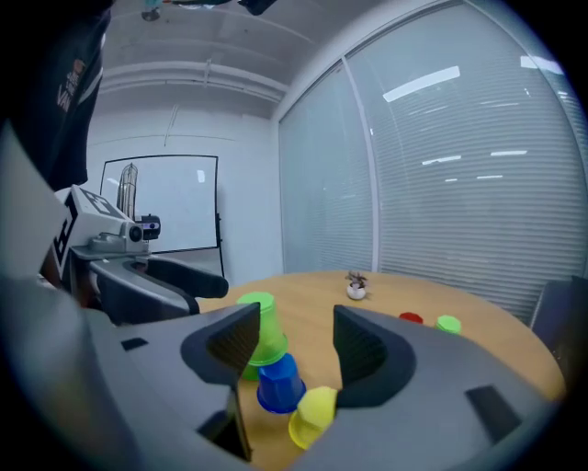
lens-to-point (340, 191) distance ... 885 mm.
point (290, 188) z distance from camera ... 1379 mm.
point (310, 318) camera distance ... 337 mm.
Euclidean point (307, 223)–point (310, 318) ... 924 mm.
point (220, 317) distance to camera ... 74 mm.
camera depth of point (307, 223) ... 1199 mm.
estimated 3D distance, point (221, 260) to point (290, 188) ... 988 mm.
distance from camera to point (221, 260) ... 1215 mm.
